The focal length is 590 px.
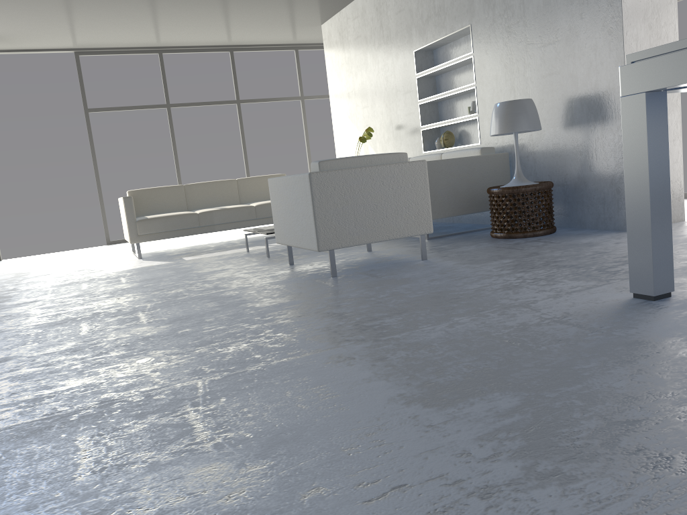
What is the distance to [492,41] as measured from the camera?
472 cm

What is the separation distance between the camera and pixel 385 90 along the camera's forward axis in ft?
21.1

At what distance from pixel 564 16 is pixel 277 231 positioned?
95.2 inches

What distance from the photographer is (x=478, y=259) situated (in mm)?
3367

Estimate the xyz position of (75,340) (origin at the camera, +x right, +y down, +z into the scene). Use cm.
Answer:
(-112, 35, 250)

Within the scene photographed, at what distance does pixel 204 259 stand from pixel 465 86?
2664 millimetres

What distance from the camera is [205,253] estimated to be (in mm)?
5380

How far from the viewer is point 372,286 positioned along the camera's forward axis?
2.94 meters

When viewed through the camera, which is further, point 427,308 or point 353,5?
point 353,5

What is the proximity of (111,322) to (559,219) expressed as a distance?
10.3 feet

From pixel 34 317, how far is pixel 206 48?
5.89 metres

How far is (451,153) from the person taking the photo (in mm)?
5069

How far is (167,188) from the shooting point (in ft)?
20.3

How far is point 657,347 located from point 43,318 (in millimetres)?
2838

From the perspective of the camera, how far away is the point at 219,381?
5.74 feet

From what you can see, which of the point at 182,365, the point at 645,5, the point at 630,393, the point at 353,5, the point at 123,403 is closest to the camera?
the point at 630,393

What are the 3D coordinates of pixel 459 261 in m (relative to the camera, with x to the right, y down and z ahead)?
(0.66, 0.02, 3.40)

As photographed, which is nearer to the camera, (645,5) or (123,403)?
(123,403)

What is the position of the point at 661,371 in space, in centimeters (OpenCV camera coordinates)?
(77, 28, 145)

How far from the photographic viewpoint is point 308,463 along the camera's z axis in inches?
46.7

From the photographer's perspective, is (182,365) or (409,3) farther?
(409,3)

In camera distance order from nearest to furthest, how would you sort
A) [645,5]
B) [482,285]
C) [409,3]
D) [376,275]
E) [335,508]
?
[335,508] < [482,285] < [376,275] < [645,5] < [409,3]

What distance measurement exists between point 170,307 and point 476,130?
11.5 feet
